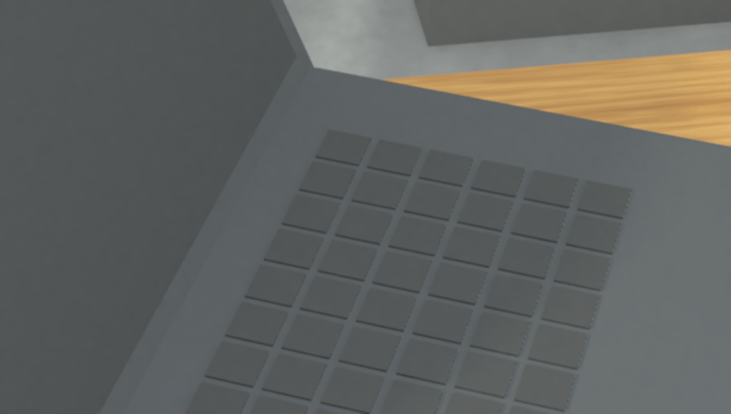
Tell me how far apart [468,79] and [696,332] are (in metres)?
0.17

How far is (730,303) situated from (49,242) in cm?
22.4

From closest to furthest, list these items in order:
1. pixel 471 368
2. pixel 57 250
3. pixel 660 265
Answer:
pixel 57 250 < pixel 471 368 < pixel 660 265

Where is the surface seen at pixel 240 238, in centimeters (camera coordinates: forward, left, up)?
(65.7, 4.2, -1.1)

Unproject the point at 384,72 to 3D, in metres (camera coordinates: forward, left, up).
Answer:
(2.239, -0.022, 0.156)

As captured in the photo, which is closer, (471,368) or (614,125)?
(471,368)

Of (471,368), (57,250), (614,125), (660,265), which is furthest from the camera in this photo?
(614,125)

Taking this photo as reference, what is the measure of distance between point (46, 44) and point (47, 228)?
0.06 metres

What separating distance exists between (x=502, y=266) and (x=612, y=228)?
43mm

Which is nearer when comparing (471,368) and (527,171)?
(471,368)

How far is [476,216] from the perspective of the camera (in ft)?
2.19

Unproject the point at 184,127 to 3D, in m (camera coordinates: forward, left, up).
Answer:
(0.646, 0.060, 0.027)

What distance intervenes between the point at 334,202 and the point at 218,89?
5.6 cm

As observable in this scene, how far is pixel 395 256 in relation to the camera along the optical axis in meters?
0.65

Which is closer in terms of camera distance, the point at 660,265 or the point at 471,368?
the point at 471,368

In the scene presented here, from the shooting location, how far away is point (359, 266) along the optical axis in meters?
0.65

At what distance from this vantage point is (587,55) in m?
2.27

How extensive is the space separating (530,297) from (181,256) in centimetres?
11.5

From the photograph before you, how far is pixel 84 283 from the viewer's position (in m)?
0.58

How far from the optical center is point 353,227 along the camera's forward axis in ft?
2.17

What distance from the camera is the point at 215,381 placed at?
60.6 cm

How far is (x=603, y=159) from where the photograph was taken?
693 mm

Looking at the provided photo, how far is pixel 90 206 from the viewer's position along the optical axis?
0.59 metres
